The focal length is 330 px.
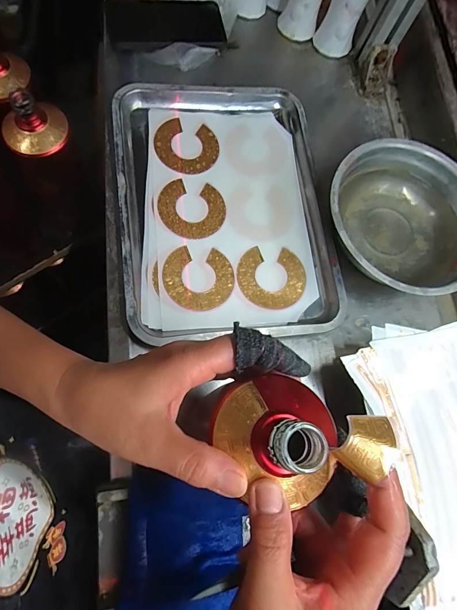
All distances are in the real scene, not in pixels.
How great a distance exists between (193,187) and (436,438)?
0.394 m

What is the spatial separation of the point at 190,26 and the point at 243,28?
0.265ft

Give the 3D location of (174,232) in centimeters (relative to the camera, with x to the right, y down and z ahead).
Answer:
(-6.8, -8.6, 40.7)

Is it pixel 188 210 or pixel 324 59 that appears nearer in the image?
pixel 188 210

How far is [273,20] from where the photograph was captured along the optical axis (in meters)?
0.580

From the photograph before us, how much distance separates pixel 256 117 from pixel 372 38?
0.211 m

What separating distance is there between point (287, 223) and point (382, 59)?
31.4 centimetres

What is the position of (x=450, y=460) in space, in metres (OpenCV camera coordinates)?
(0.221, 0.159, 0.341)

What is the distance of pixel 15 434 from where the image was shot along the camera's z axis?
24.7 centimetres

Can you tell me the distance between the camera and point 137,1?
493mm

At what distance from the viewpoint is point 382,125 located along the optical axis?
549 mm

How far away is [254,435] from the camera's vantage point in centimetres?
18.0

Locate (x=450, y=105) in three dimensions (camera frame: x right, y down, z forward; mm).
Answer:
(308, -276, 525)

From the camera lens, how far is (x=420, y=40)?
578mm

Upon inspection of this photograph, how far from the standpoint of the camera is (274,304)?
0.404 meters

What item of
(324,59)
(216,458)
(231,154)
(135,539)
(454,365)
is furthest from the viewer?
(324,59)

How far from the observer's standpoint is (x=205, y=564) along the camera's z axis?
0.867 feet

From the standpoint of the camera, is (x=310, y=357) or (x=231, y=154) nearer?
(x=310, y=357)

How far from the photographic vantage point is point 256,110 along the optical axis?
48.8cm

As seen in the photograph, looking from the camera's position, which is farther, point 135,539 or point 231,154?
point 231,154

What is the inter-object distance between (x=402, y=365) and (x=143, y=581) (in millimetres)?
320

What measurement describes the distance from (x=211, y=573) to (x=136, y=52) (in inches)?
24.89

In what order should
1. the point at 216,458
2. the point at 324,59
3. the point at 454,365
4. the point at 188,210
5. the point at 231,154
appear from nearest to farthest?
1. the point at 216,458
2. the point at 454,365
3. the point at 188,210
4. the point at 231,154
5. the point at 324,59
